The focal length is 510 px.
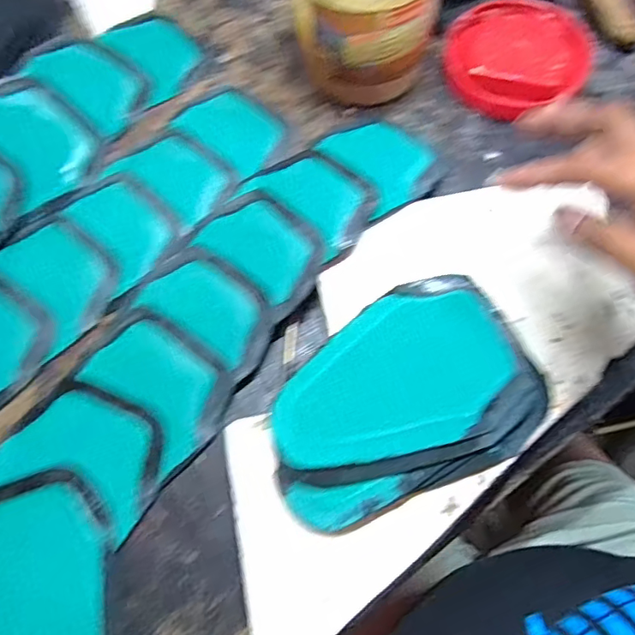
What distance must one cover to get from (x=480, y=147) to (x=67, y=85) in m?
0.354

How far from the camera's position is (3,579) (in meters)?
0.312

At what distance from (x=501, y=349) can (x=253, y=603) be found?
0.208 metres

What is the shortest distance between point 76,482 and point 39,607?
0.068m

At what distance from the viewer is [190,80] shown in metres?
0.463

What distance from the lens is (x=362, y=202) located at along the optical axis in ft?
1.216

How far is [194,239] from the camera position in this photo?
394mm

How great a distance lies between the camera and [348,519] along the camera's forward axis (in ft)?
0.981

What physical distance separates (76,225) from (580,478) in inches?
22.25

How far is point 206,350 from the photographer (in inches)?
13.98

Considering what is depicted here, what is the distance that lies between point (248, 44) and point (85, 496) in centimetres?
40.3

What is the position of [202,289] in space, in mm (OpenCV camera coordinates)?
(-83, -21, 374)

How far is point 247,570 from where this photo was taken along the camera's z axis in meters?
0.302

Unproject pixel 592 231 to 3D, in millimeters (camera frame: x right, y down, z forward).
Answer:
(138, -43, 250)

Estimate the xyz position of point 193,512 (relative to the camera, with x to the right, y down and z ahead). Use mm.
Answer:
(-78, 124, 334)

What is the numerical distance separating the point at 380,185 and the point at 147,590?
1.002 feet

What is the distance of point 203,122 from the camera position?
0.441 meters

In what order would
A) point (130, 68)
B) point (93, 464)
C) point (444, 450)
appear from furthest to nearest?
point (130, 68) > point (93, 464) > point (444, 450)

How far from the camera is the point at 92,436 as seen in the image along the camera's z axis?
346mm

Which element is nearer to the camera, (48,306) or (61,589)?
(61,589)

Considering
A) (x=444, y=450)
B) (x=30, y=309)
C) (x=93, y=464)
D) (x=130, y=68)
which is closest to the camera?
(x=444, y=450)

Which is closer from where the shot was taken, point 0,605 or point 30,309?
point 0,605

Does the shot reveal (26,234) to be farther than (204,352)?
Yes
